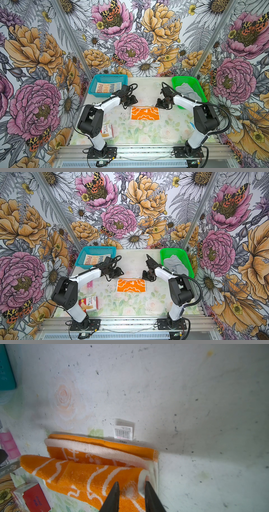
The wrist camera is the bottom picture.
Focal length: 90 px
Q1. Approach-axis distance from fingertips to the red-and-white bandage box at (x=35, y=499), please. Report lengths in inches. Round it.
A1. 5

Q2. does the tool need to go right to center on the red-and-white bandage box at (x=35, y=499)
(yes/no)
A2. No

